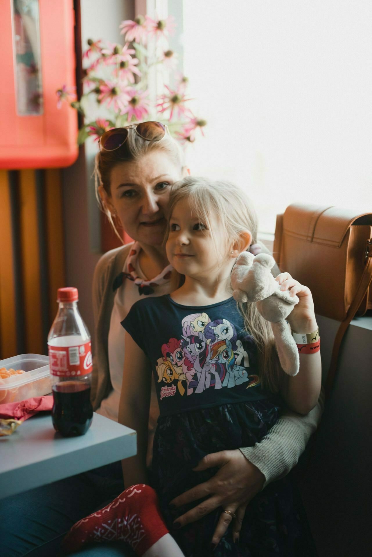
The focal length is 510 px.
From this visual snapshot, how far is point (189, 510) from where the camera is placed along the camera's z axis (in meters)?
1.00

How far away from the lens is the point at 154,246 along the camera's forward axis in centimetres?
138

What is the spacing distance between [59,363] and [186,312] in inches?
14.8

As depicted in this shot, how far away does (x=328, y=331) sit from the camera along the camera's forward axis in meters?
1.20

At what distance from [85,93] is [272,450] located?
142cm

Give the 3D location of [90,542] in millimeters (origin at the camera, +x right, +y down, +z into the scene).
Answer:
(-178, 493, 951)

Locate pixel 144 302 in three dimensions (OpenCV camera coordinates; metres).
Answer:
(-0.09, 0.05, 1.16)

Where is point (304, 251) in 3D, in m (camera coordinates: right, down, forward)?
(0.28, -0.06, 1.21)

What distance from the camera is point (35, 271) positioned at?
2137mm

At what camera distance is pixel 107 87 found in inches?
63.6

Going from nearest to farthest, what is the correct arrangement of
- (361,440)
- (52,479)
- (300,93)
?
(52,479)
(361,440)
(300,93)

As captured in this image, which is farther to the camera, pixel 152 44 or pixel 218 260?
pixel 152 44

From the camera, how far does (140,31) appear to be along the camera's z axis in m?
1.63

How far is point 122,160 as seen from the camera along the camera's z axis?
4.34 feet

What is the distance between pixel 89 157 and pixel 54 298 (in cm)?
63

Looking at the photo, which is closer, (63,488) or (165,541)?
(165,541)

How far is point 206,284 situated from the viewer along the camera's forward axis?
114 centimetres

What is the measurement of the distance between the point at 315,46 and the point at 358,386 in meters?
0.96

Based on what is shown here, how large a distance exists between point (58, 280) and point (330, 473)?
1.44 metres

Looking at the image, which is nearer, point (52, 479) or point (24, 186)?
point (52, 479)

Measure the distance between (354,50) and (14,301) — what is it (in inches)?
60.4

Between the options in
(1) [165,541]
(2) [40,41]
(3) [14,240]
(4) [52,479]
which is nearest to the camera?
(4) [52,479]

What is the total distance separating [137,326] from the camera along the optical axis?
1.14 meters
